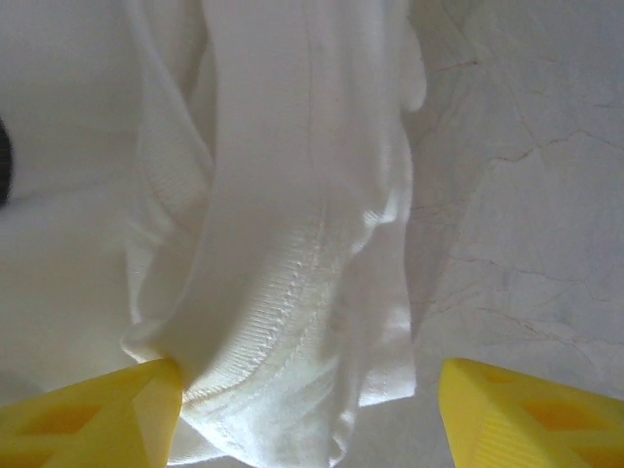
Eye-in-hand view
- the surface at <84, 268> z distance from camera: 0.119 m.
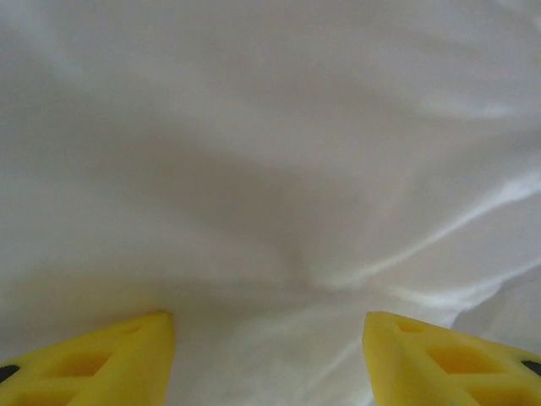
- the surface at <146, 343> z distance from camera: 0.075 m.
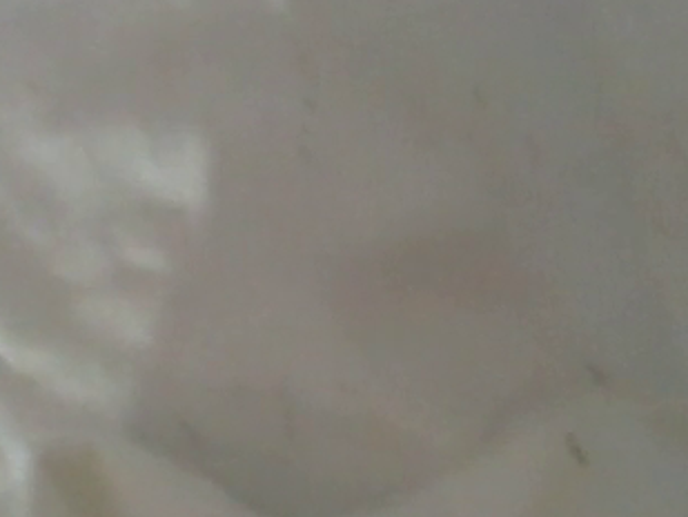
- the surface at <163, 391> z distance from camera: 0.152 m.
